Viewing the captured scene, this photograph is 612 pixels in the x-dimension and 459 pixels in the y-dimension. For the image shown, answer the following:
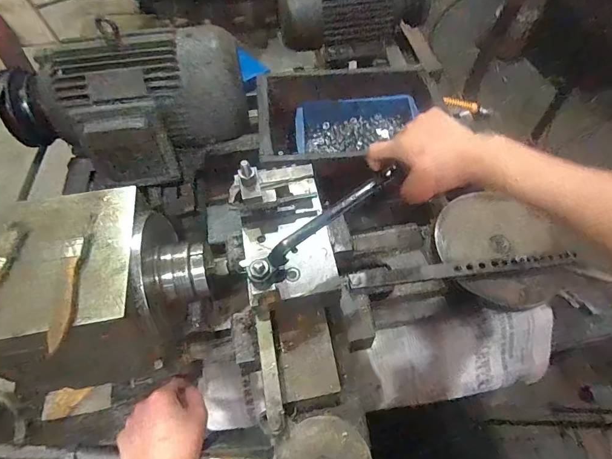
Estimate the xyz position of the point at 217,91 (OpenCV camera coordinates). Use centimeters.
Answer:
(-14.3, -22.4, 60.8)

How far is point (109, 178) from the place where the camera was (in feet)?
2.001

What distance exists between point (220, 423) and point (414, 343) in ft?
1.050

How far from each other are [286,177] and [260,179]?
0.117 feet

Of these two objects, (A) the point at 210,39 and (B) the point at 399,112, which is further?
(B) the point at 399,112

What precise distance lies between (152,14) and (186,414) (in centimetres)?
119.8

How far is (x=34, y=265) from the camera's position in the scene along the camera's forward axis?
14.73 inches

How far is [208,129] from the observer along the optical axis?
25.65 inches

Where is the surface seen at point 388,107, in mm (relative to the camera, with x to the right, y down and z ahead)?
(174, -256, 770)

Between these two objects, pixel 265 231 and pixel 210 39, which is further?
pixel 210 39

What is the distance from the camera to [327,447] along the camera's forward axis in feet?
1.299

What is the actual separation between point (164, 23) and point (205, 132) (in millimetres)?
754

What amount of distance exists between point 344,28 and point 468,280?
2.259 feet

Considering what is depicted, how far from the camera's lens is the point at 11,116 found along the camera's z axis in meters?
0.613

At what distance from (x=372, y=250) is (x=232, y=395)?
0.307 meters

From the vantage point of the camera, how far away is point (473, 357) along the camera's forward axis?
22.82 inches

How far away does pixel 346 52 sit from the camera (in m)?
0.929

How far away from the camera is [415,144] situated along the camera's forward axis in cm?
38.1

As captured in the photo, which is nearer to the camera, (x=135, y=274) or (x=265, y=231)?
(x=135, y=274)

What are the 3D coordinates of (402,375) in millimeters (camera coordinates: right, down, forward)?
(151, 227, 575)

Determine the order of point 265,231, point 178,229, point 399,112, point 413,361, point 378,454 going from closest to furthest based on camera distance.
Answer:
point 265,231 → point 413,361 → point 178,229 → point 399,112 → point 378,454

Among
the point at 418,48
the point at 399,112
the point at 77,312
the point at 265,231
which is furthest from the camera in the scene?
the point at 418,48

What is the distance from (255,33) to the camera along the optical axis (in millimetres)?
1217
